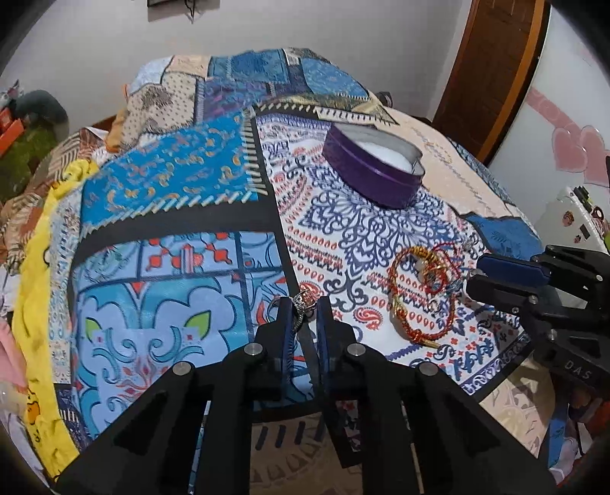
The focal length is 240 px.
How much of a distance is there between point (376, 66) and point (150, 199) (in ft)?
6.189

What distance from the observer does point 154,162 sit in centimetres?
20.1

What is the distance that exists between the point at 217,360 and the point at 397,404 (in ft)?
0.318

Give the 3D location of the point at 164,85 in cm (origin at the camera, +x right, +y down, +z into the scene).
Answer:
(-36.8, -41.8, 42.2)

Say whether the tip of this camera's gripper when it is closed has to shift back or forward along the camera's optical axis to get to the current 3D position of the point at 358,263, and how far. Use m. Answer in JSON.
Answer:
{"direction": "forward", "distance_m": 0.020}

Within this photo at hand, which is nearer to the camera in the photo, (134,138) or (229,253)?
(229,253)

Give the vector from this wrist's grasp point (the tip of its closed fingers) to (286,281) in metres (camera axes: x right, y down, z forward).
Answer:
(-0.011, -0.012, 0.013)

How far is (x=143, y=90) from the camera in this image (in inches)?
15.71

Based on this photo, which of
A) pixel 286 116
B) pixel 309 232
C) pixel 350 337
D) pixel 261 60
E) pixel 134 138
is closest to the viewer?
pixel 350 337

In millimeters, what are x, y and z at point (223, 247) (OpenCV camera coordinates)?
(-53, 1, 144)

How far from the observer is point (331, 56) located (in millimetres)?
1205

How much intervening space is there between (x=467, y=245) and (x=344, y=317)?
124 millimetres

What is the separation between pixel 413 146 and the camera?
222 mm

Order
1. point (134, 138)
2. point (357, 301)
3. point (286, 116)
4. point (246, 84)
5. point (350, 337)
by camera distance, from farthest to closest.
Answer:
1. point (246, 84)
2. point (134, 138)
3. point (286, 116)
4. point (357, 301)
5. point (350, 337)

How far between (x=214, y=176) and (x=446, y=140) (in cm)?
39.1

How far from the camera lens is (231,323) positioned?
125 millimetres

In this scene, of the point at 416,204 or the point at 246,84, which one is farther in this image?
the point at 246,84

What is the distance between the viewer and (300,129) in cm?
25.6

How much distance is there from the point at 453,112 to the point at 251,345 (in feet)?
7.566

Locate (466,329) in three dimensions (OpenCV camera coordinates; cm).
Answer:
(10.4, 5.5, 11.9)

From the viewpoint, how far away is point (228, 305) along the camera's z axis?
0.422 ft

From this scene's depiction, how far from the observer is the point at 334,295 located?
14.3 cm

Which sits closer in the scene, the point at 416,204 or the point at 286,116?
the point at 416,204

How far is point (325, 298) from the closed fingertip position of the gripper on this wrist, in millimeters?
18

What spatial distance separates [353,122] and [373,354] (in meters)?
0.312

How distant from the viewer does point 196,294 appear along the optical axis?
0.126 meters

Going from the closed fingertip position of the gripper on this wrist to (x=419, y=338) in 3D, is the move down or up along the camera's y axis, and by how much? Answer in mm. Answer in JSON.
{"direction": "down", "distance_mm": 18}
